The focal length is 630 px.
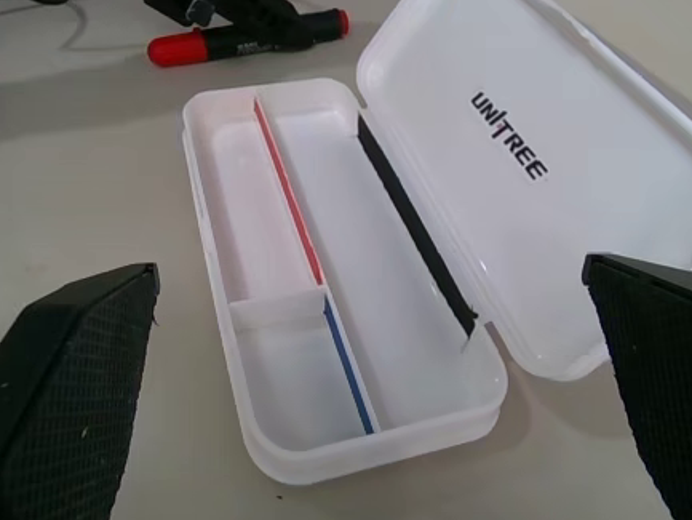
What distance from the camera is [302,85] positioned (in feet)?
1.052

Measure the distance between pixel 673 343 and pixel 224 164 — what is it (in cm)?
24.4

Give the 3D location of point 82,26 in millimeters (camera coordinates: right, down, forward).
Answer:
(-167, -147, 384)

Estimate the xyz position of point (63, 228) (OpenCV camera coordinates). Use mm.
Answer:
(-123, -14, 268)

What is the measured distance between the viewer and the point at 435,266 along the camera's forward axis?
0.250 m

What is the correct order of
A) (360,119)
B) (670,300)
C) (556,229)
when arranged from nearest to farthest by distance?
(670,300), (556,229), (360,119)

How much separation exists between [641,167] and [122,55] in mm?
295

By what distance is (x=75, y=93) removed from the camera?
0.336 meters

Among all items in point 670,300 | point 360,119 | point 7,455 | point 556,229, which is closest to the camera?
point 7,455

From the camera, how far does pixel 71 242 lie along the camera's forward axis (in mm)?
263

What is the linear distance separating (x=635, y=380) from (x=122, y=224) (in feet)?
0.751

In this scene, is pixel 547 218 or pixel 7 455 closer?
pixel 7 455

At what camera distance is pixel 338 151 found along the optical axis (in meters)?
0.305

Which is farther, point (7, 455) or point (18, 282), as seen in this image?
point (18, 282)

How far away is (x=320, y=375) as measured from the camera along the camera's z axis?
22.1 cm

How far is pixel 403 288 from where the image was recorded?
0.807 feet

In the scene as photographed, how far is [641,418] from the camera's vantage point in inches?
3.43

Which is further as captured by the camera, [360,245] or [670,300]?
[360,245]

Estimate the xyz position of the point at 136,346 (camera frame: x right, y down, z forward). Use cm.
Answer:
(-3.0, 1.2, 9.1)

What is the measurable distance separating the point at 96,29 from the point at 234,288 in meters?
0.236

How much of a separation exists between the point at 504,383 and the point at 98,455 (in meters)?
0.154

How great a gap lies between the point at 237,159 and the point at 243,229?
0.049 m

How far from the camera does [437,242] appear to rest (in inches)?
9.88
